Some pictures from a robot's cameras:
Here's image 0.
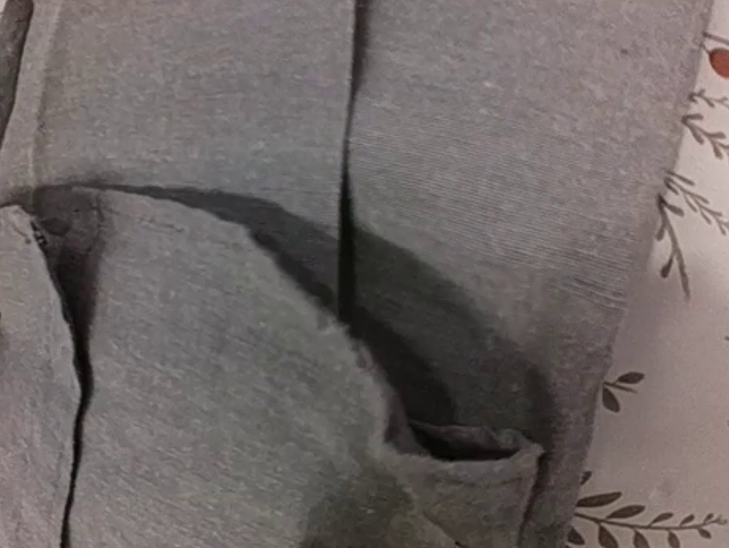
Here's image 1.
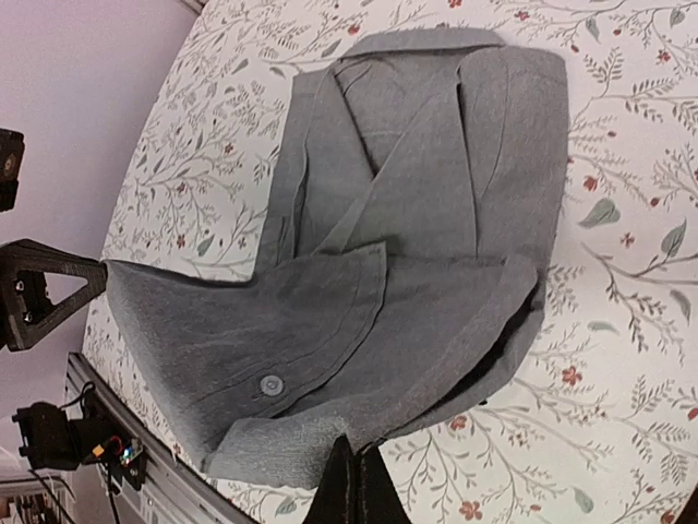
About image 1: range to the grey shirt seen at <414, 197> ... 10.4 inches
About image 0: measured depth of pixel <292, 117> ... 4.4 inches
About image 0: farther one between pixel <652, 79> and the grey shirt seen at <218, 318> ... The grey shirt seen at <218, 318>
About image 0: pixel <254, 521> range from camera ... 4.2 inches
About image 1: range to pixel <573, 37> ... 9.8 inches
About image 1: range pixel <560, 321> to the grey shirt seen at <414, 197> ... 5.4 inches
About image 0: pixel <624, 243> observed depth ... 3.3 inches
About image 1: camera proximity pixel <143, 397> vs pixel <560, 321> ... Pixel <560, 321>
